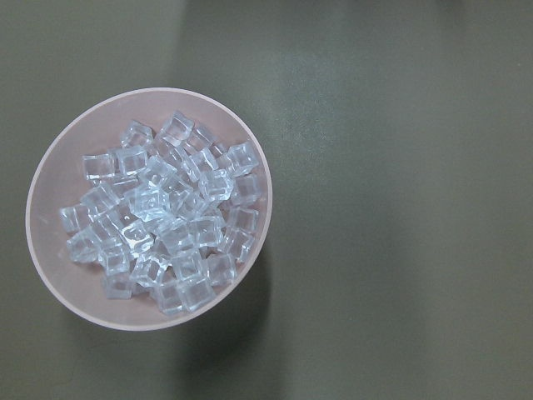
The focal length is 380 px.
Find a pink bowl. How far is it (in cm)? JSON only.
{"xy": [58, 187], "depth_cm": 33.9}
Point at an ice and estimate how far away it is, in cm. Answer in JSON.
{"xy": [132, 158], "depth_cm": 35.6}
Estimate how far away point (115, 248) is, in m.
0.339
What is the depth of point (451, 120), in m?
0.416
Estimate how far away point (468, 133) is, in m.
0.410
